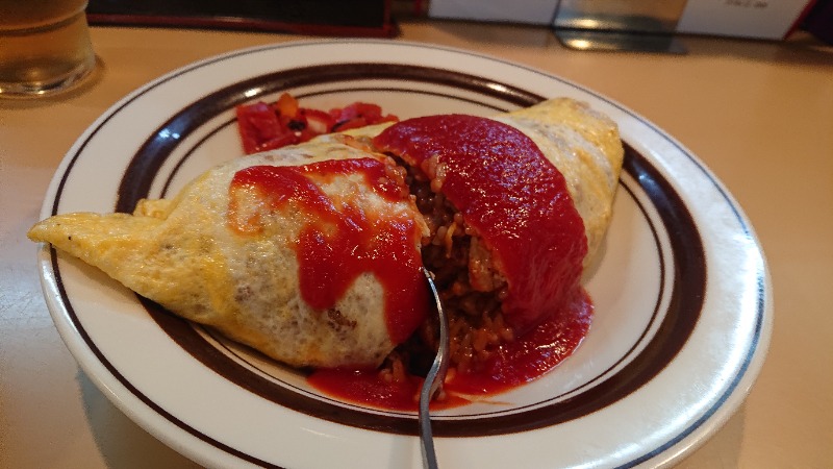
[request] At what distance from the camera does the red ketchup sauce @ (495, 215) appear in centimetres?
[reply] About 27.1 cm.
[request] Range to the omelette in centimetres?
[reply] About 25.6 cm.
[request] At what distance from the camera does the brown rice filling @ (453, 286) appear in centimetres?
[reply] About 27.8 cm.
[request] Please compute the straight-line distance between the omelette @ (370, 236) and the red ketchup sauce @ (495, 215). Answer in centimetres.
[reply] About 4.6 cm.
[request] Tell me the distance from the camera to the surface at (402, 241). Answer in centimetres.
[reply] About 26.1 cm.
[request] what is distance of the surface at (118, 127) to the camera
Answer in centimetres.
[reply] About 29.5 cm.
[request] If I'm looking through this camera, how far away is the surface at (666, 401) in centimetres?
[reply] About 23.3 cm.
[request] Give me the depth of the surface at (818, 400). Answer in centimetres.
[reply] About 29.5 cm.
